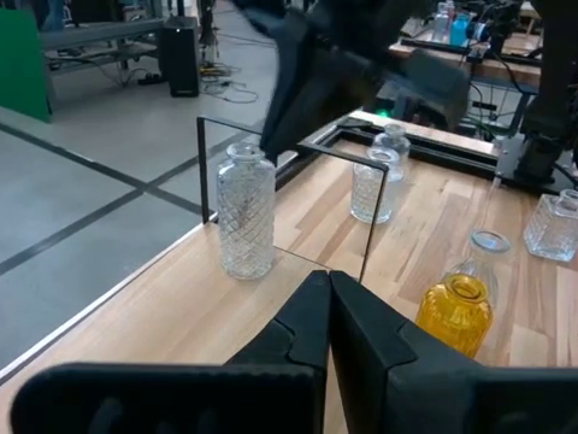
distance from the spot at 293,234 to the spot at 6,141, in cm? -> 280.6
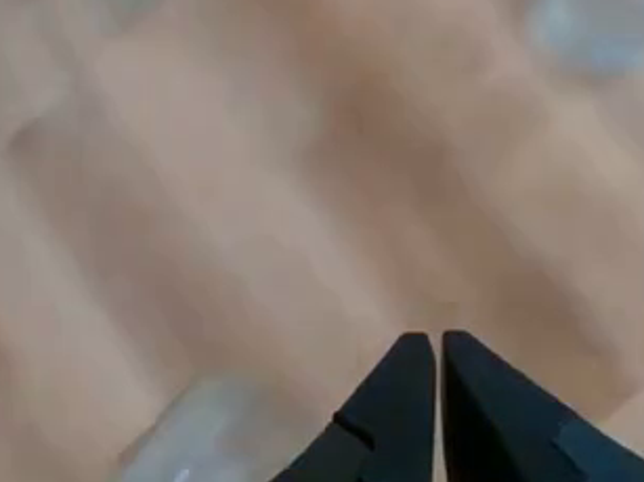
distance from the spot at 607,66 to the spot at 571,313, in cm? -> 10.9
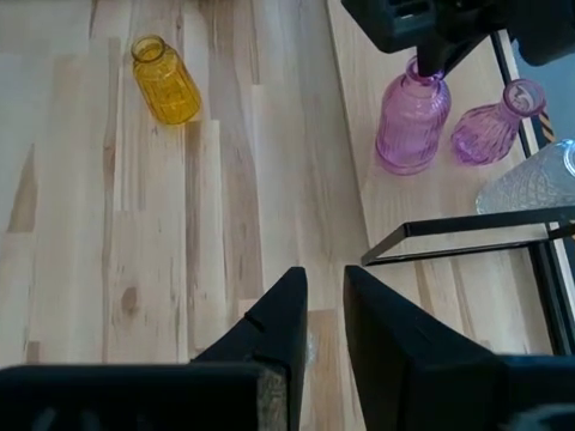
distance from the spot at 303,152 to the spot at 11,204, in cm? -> 36.4
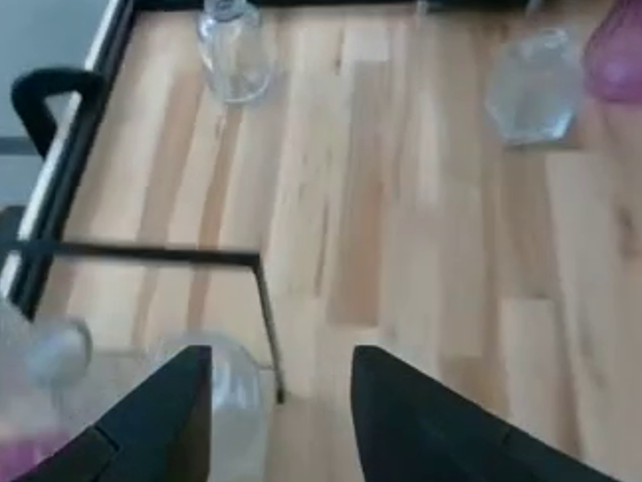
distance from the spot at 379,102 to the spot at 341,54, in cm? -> 7.6
